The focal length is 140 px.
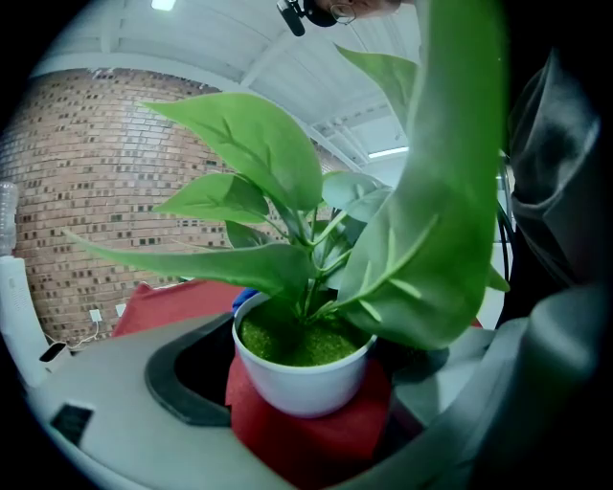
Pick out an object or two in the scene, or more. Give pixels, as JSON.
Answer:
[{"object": "flower pot", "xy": [298, 384]}]

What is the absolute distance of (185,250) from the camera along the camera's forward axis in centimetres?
107.3

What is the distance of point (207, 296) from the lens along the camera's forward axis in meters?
0.28
